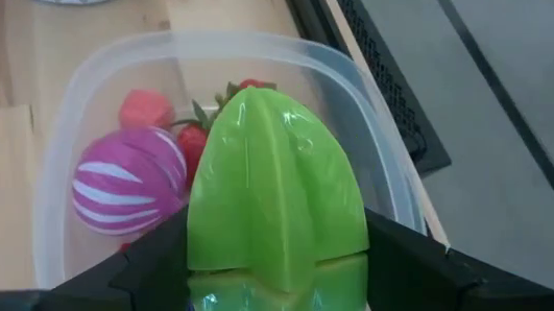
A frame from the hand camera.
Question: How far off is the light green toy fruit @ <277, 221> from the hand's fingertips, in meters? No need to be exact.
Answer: I estimate 0.03 m.

